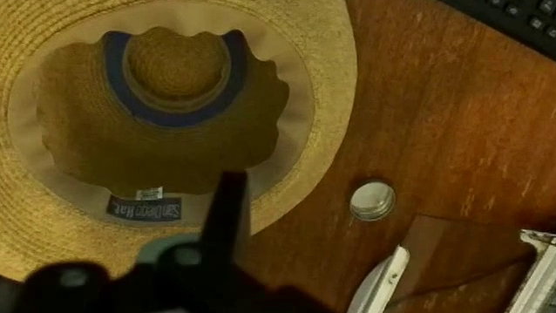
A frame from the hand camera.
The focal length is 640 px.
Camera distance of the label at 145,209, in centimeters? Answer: 49.2
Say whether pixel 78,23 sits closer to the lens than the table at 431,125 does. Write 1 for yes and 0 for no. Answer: 1
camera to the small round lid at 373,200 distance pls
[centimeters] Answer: 61.2
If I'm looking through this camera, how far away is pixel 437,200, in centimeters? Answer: 62.5
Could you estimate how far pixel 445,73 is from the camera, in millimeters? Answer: 558
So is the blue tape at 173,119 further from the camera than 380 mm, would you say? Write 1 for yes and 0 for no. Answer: 1
